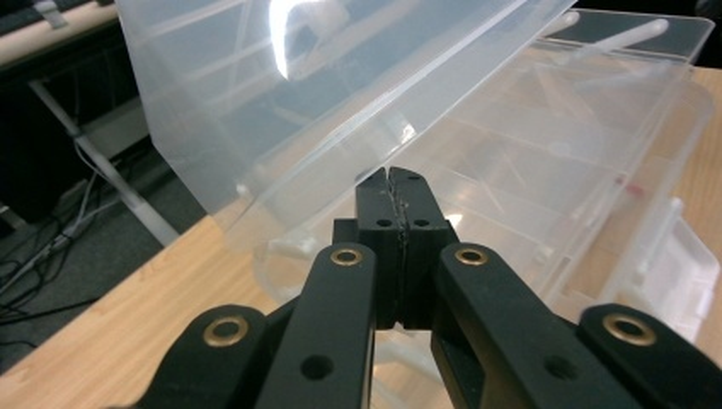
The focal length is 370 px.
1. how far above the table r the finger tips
19.8 cm.
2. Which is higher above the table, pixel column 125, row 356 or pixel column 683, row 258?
Pixel column 683, row 258.
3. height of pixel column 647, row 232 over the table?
9.6 cm.
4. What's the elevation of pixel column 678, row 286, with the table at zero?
5.8 cm.
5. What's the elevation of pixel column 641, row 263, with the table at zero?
9.5 cm.
